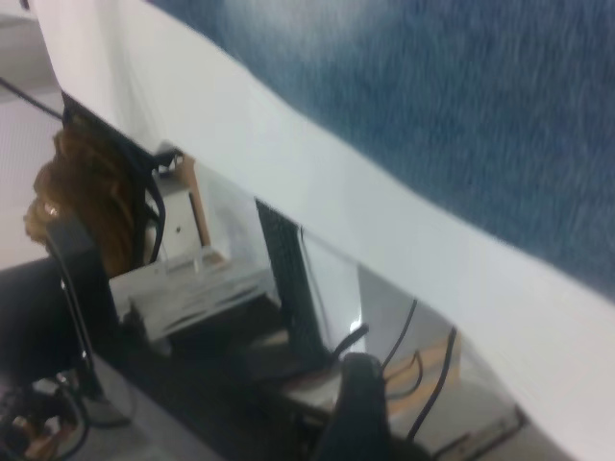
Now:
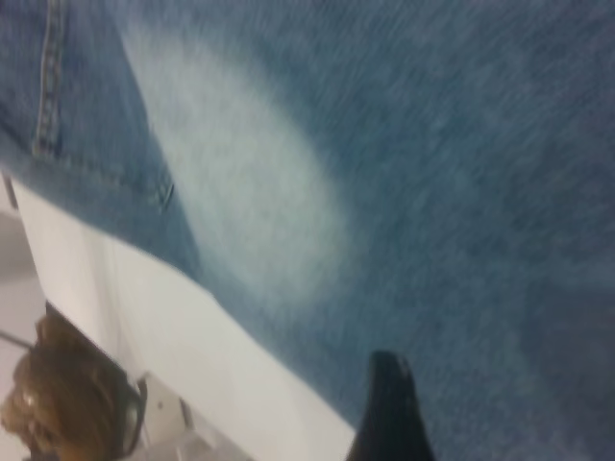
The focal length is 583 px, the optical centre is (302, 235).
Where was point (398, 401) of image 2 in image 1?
on the gripper
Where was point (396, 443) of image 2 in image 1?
on the gripper
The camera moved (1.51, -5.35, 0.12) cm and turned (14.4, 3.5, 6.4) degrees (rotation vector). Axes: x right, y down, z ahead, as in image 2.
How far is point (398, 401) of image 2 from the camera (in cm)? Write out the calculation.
Same point in image 1: it moves with the camera, so can't triangulate
Estimated depth ≈ 10.1 cm
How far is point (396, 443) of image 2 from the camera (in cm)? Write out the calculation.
Same point in image 1: it moves with the camera, so can't triangulate
Estimated depth ≈ 8.9 cm
